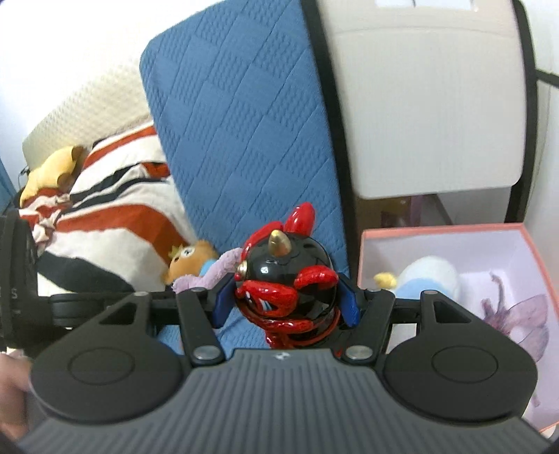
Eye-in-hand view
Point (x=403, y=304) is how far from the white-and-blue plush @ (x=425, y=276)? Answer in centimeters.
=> 24.9
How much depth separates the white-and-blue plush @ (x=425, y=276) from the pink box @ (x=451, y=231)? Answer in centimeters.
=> 4.6
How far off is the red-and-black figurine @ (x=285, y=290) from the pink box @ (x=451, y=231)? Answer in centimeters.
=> 34.4
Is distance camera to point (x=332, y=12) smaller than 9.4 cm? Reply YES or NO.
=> NO
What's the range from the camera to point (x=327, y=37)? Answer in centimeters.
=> 24.4
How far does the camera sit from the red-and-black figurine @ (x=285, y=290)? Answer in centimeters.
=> 10.6
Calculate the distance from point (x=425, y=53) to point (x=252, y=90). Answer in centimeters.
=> 23.8
